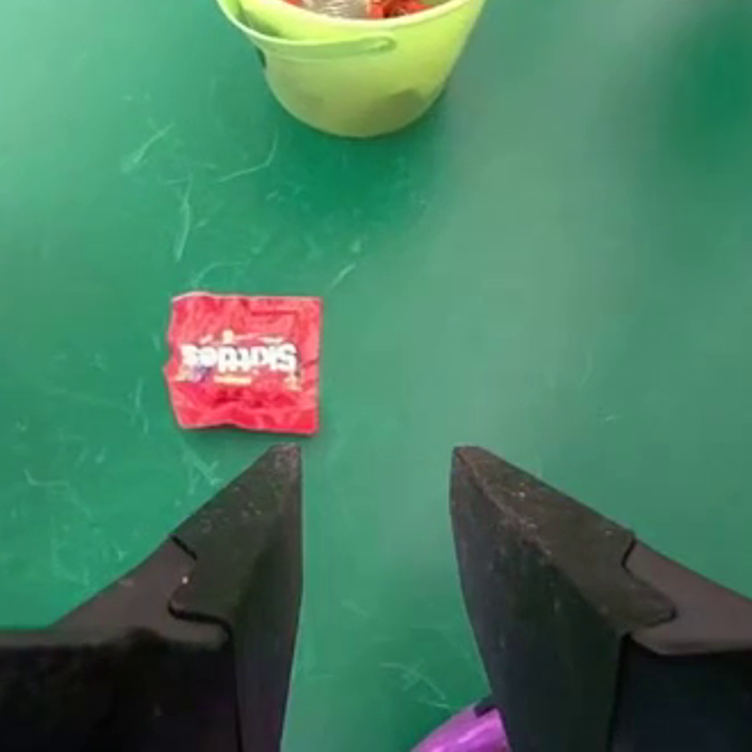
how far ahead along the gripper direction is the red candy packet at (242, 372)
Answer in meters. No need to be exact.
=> approx. 0.25 m
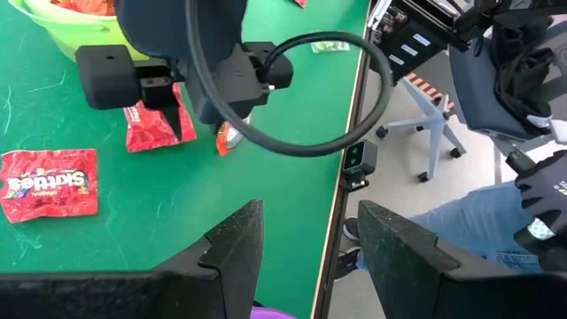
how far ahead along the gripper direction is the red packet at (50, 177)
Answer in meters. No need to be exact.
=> approx. 0.17 m
